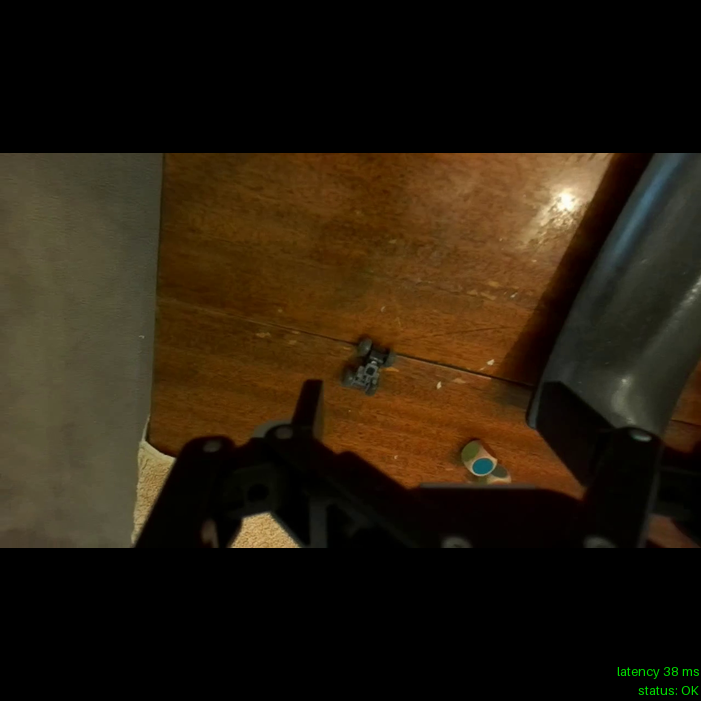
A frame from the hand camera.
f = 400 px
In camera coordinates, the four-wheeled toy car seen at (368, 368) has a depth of 27 cm.
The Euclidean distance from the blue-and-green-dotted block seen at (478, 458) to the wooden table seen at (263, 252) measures 21 cm.
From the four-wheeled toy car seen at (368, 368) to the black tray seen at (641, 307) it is 18 cm.
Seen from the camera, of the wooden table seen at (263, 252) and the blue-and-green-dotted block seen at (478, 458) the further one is the blue-and-green-dotted block.
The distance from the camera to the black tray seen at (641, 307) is 25 cm.
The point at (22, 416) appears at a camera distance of 122 cm.
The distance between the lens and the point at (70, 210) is 98 cm.
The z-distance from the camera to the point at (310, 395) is 14 cm.
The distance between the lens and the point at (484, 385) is 30 cm.
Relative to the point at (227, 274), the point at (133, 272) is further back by 78 cm.
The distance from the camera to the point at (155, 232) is 100 cm.
